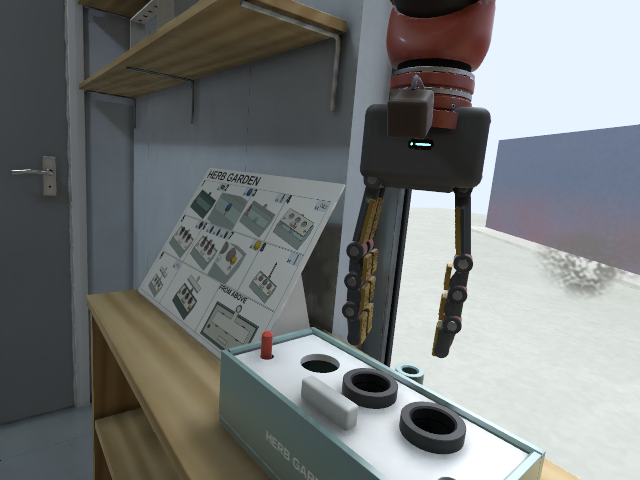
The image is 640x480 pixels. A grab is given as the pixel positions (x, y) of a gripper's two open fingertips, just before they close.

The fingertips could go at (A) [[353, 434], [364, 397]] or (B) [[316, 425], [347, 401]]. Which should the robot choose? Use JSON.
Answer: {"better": "B", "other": "blocked"}

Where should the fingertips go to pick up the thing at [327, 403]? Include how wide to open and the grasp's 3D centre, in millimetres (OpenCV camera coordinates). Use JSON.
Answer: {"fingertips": [[290, 387], [366, 433]], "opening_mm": 86, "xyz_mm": [5, 144, 343]}

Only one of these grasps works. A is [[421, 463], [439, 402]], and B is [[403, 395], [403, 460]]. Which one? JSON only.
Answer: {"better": "A", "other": "slips"}

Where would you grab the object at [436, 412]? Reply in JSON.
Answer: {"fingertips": [[387, 416], [478, 442]]}

